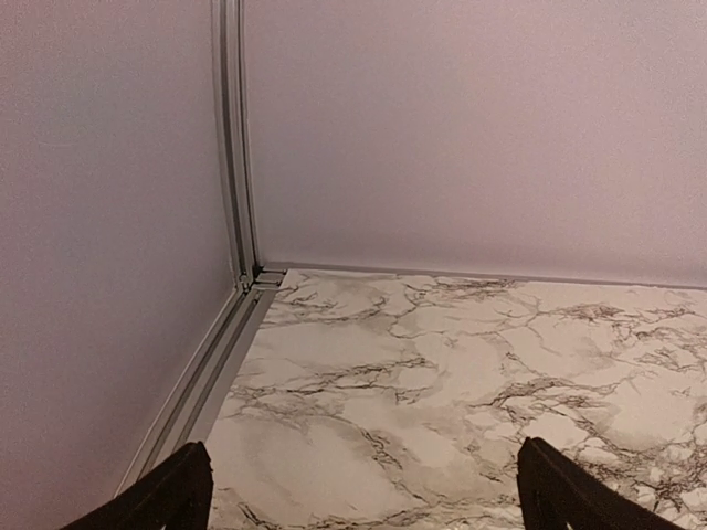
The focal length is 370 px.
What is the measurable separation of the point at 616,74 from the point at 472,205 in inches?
10.67

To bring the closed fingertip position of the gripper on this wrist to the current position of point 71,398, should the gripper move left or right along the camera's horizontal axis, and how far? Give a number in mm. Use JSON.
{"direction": "left", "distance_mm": 203}

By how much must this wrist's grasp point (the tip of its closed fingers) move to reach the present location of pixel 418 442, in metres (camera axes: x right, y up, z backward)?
(0.041, -0.071, -0.159)

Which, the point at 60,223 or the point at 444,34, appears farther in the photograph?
the point at 444,34

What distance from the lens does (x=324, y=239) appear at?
502mm

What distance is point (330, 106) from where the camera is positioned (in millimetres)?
418

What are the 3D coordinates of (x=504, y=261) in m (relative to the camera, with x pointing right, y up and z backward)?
(0.199, 0.016, -0.491)

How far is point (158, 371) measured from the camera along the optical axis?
31.5cm

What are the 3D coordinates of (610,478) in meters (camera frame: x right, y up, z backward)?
(0.186, -0.153, -0.205)

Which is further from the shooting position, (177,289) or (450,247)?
(450,247)

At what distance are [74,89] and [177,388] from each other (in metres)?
0.283

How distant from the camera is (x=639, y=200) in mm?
425

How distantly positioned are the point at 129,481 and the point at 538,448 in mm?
311

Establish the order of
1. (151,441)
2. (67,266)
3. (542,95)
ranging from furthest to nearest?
(542,95), (151,441), (67,266)

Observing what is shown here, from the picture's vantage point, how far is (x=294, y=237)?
0.505 m

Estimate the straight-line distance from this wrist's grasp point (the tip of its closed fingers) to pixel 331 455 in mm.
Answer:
169

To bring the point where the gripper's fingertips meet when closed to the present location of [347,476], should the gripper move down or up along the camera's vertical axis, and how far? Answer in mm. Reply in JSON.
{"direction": "down", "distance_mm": 84}

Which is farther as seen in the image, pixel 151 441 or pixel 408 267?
pixel 408 267

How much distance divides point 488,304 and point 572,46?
1.106ft

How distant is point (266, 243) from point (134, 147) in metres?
0.264

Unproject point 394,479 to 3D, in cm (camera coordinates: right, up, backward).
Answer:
(2.3, -13.9, -22.5)

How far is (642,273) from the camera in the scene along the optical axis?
474 mm

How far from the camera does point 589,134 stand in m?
0.396

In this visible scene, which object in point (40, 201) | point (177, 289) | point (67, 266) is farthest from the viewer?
point (177, 289)

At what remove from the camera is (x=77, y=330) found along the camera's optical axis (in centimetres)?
21.0

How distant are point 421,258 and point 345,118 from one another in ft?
0.687

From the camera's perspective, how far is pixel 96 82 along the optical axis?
0.661 ft
